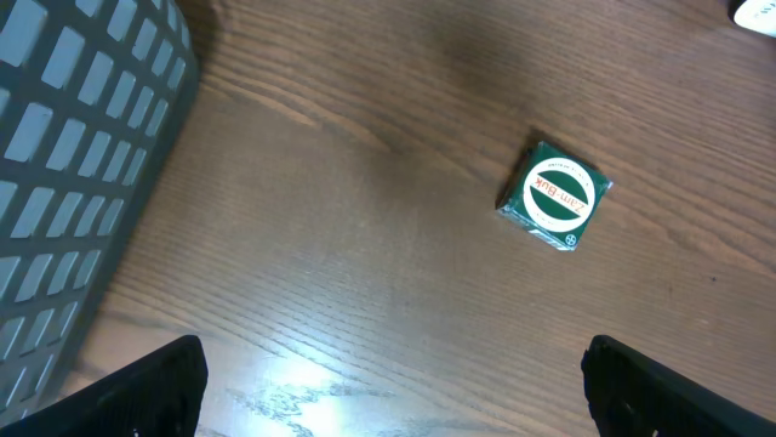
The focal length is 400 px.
Along the line the hand is pointing, how far ahead of the fingertips does the grey plastic basket @ (101, 72) lie? In millimetres, please.
=> 140 millimetres
Estimate the distance from the camera to the small dark green square pack @ (559, 189). In millimetres, please.
=> 299 millimetres
Which way should you move, and how far in each direction, so you point directly at the grey plastic basket @ (101, 72)? In millimetres, please.
=> left 147 millimetres, up 52 millimetres
